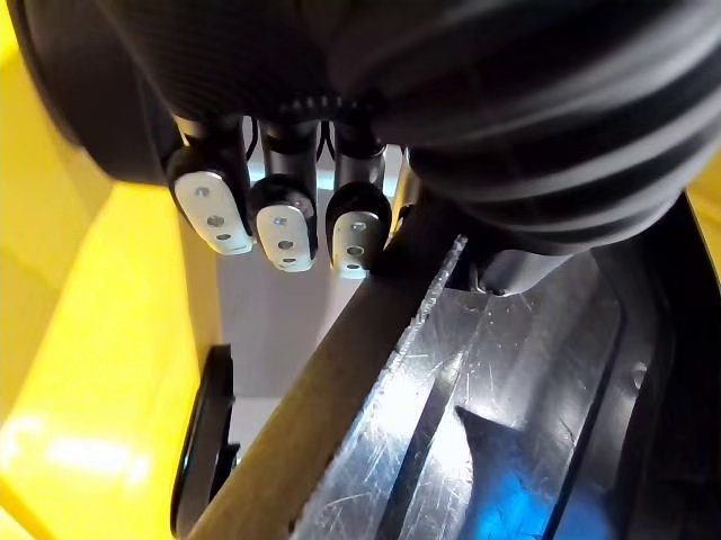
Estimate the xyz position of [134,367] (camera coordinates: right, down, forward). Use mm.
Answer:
(-150, 53, 219)

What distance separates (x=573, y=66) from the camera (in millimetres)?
42

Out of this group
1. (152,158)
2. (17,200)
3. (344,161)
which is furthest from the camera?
(152,158)

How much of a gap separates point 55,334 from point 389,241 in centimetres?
15.6

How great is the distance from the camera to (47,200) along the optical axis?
0.485 ft

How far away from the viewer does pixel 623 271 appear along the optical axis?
219 mm

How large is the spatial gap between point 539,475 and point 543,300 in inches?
3.42

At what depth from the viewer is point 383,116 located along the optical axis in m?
0.063

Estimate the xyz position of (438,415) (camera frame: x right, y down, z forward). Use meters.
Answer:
(0.028, 0.052, 0.134)

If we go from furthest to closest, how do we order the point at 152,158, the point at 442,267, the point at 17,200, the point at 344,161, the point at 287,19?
the point at 152,158 → the point at 17,200 → the point at 344,161 → the point at 442,267 → the point at 287,19

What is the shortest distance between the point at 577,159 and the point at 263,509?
8.2 cm

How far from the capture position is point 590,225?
2.37 inches

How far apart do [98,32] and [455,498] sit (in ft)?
0.755

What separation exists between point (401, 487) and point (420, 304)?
75 millimetres

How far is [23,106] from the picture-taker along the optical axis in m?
0.138

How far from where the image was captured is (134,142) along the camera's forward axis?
0.569ft

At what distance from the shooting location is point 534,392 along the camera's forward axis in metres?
0.168

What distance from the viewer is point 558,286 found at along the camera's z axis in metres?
0.185

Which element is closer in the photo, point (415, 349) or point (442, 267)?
point (442, 267)

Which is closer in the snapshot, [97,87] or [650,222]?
[650,222]

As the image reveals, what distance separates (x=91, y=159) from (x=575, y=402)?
0.291 meters

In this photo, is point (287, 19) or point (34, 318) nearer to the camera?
point (287, 19)

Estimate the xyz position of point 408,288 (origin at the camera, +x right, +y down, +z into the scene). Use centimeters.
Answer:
(1.1, 0.1, 9.2)
